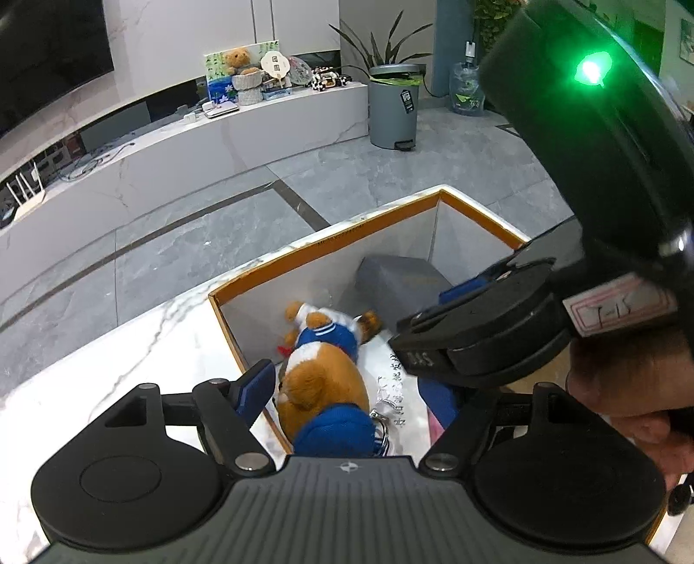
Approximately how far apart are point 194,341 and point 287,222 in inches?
33.81

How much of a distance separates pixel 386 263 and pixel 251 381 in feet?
0.604

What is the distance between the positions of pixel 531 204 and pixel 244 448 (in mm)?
1448

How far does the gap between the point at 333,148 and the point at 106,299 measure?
1.250 metres

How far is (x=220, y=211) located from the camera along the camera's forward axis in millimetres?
1186

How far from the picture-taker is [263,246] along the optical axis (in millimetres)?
1030

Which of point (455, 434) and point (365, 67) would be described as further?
point (365, 67)

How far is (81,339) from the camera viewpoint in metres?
0.778

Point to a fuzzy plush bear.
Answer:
[323,382]

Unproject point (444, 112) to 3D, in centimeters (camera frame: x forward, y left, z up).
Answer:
(201.1, -68.6, 127.8)

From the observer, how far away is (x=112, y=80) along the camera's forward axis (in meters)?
0.918

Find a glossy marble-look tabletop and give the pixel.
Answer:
(108,368)

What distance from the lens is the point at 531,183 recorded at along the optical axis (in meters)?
1.327

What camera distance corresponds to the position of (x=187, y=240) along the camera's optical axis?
42.39 inches

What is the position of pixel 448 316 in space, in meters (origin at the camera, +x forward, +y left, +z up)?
(0.106, -0.034, -0.008)

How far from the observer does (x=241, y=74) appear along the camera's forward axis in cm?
116.8

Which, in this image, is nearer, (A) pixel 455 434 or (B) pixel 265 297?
(A) pixel 455 434

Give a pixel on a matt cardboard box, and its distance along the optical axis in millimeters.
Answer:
(328, 237), 233 millimeters

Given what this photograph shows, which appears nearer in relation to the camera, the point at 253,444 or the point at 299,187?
the point at 253,444

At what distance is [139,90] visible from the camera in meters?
1.040
